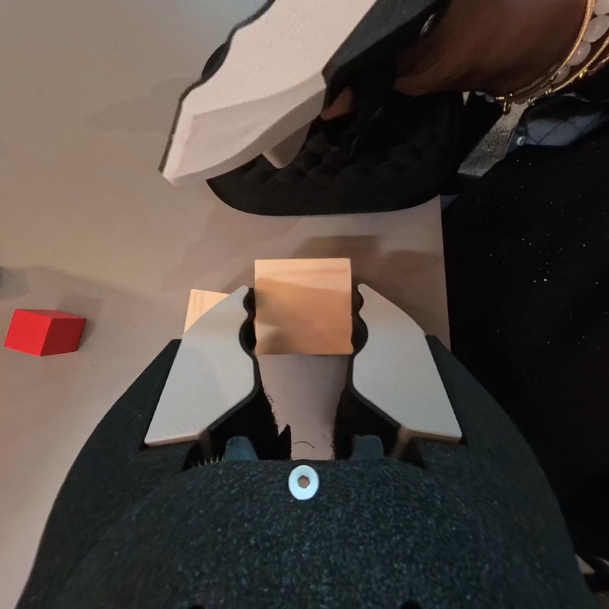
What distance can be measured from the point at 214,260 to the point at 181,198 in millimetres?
54

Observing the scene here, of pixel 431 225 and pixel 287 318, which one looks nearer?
pixel 287 318

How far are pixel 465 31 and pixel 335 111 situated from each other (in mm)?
78

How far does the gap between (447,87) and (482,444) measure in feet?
0.577

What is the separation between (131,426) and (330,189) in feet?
0.528

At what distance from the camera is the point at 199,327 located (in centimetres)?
9.7

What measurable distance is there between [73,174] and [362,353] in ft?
0.816

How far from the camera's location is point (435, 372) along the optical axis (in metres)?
0.077

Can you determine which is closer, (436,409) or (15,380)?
(436,409)

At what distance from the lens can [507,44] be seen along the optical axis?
126 millimetres

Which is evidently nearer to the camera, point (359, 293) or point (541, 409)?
point (359, 293)

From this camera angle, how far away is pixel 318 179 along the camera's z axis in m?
0.168

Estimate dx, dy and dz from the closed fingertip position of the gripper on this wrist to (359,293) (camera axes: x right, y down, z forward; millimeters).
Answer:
(25, 3, -27)

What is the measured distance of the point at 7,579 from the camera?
178 millimetres

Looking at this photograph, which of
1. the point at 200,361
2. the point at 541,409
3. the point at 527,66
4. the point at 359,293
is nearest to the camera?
the point at 200,361

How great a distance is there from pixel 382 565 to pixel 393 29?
4.74 inches

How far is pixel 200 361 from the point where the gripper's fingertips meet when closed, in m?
0.075

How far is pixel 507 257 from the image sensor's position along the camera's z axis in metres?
0.190

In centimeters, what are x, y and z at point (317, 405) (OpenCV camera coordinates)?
(0.9, 7.1, 18.0)

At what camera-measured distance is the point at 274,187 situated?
0.169 m

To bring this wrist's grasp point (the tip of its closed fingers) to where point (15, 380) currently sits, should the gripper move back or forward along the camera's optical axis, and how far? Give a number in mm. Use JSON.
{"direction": "forward", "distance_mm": 41}

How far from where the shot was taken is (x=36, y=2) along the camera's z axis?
19.9 cm

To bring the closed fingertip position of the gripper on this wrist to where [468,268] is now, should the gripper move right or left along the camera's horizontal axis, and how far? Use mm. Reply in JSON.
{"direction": "right", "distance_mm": 126}

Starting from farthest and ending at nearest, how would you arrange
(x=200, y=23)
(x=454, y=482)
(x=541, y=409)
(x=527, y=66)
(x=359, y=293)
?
(x=200, y=23) > (x=541, y=409) > (x=527, y=66) > (x=359, y=293) > (x=454, y=482)

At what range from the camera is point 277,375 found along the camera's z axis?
182mm

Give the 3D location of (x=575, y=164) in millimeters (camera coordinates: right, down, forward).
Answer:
(192, -99, 181)

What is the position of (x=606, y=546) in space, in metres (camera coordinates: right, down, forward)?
(0.230, 0.184, 0.195)
